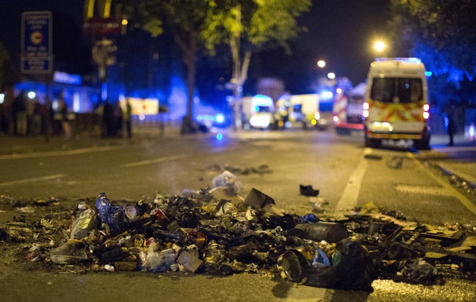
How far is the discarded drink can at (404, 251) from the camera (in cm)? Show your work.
Endpoints: (386, 252), (418, 253)
Real size ≈ 33.7 cm
Size in the image = √((418 - 386)² + (253 - 252)²) = 32 px
Focal length ≈ 540 px
Distance = focal length · real size / size in the image = 540 · 33.7 / 32 = 568.7 cm
